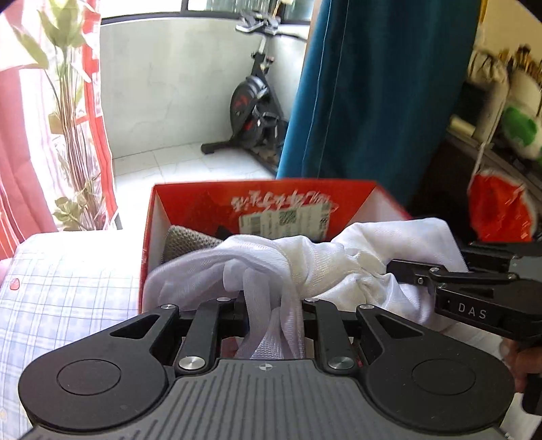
what depth is pixel <366, 313> at
I need it in mm.
88mm

what depth is pixel <272, 130> at
I need it in mm.
1321mm

what depth is pixel <353, 354> at
I need it in mm.
62mm

what depth is pixel <77, 293> at
I need it in mm.
269mm

what depth is pixel <151, 132> at
I need it in mm.
1605mm

what depth is pixel <284, 83> at
I need it in mm.
1298mm

